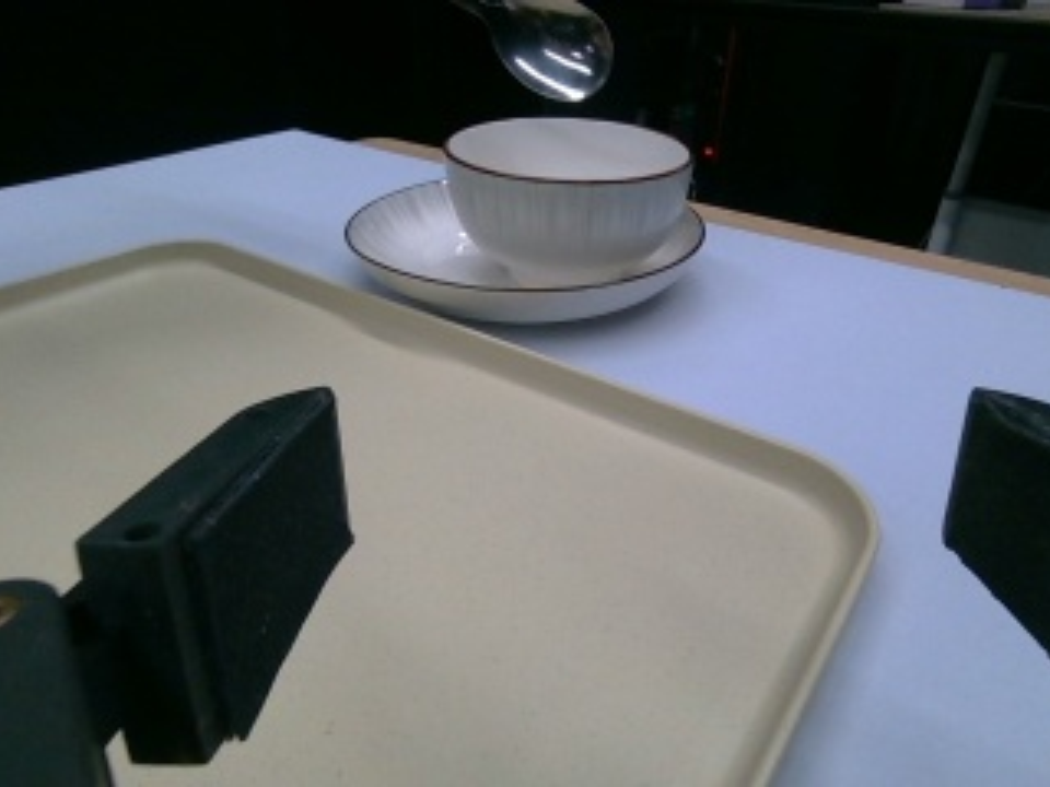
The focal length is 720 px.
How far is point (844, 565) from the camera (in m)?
0.197
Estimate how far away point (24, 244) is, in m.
0.403
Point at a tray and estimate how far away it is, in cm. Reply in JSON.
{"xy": [572, 631], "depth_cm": 18.2}
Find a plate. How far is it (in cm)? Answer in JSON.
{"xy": [408, 237], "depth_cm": 38.9}
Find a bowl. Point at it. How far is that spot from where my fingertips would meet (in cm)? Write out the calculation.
Where the fingertips would meet: pixel (639, 434), depth ≈ 11.2 cm
Bowl: pixel (566, 185), depth ≈ 28.2 cm
Forward = object depth - fingertip depth = 28.2 - 11.2 = 17.0 cm
Right of the fingertips ≈ -1.5 cm
Down from the fingertips ≈ -8.9 cm
Distance = √(forward² + right² + down²) = √(17.0² + (-1.5)² + (-8.9)²) = 19.2 cm
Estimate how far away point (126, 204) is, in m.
0.461
